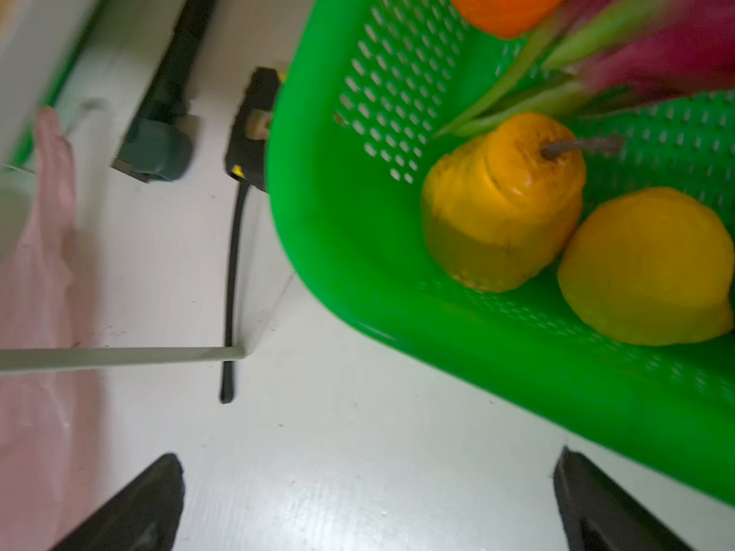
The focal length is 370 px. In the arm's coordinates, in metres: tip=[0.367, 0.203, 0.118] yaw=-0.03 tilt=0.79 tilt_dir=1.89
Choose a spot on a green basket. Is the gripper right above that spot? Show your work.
Green basket: at (705, 411)
Where the gripper would land: (436, 420)
Offset right in the image: about 0.079 m
Offset up in the image: about 0.014 m
Image right, in the arm's axes = (cos(yaw), sin(yaw)) = (cos(-0.03), sin(-0.03)) = (1.000, -0.030)
Image up, in the arm's axes = (-sin(yaw), cos(yaw)) = (0.030, 1.000)
Move = offset right * image right + offset up * image up = 0.079 * (1.000, -0.030) + 0.014 * (0.030, 1.000) = (0.079, 0.012) m
Target = tip + move = (0.367, 0.203) + (0.079, 0.012) = (0.446, 0.215) m
Length of the move = sqrt(0.079^2 + 0.012^2) = 0.080 m
Lined up (within 0.02 m)? 0.080 >= 0.02, so no
